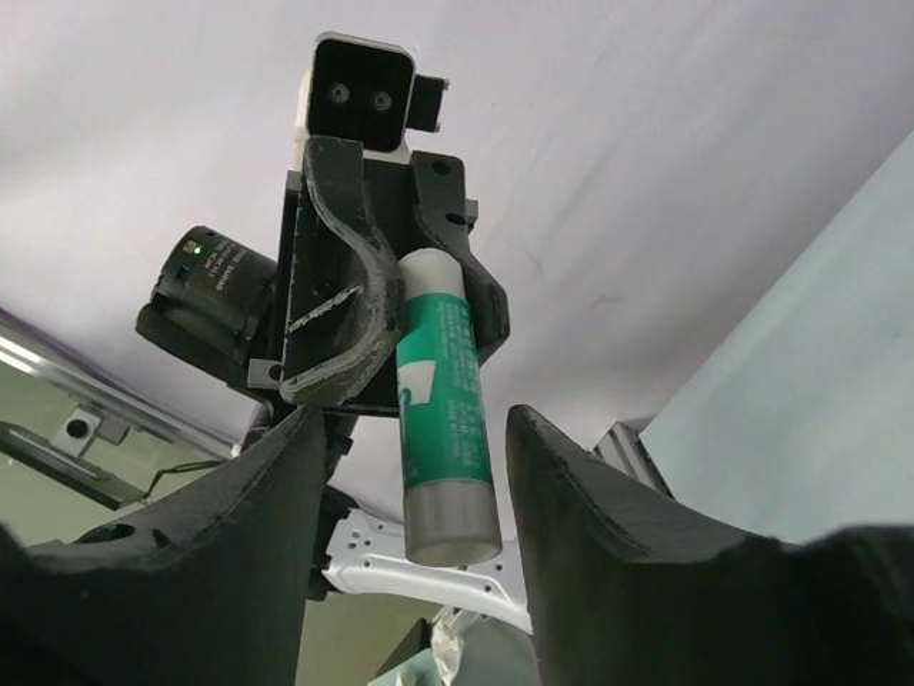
- Distance from the end of the fingers to the green-and-white glue stick at pixel (450, 518), please.
A: 1.9 cm
B: 3.8 cm
- B
- How far from the camera would you say the green label at pixel (434, 356) is?
A: 22.5 cm
B: 13.5 cm
- B
- To get my fingers lined up with the green label at pixel (434, 356), which way and how far do I move sideways?
- 0.5 cm right
